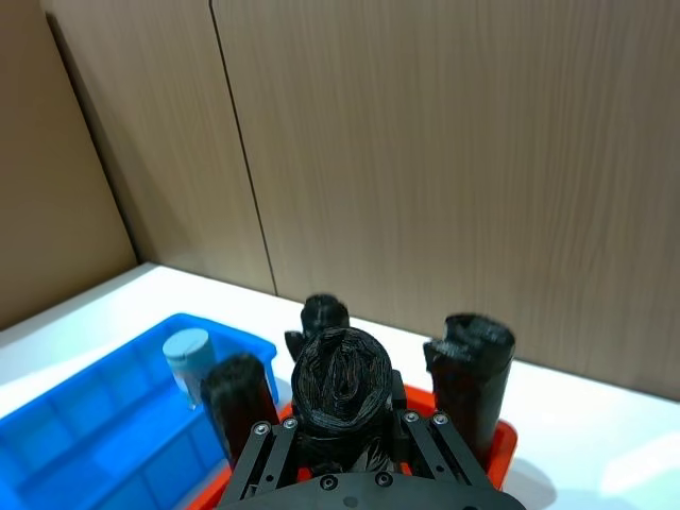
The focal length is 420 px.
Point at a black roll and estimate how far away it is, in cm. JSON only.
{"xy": [469, 363], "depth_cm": 26.7}
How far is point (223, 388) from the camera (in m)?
0.26
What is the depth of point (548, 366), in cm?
46.8
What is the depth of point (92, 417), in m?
0.45
